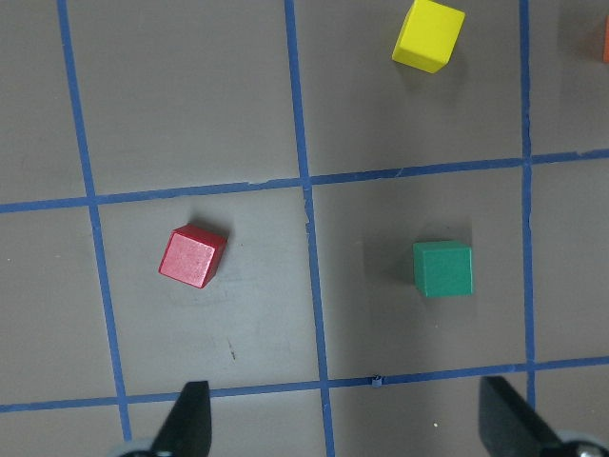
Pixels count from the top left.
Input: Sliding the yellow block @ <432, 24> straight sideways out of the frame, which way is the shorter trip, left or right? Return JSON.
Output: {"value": "right"}
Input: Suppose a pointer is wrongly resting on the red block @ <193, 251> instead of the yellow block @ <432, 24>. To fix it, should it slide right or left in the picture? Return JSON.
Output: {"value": "right"}
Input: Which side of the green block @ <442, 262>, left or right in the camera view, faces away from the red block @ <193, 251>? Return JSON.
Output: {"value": "right"}
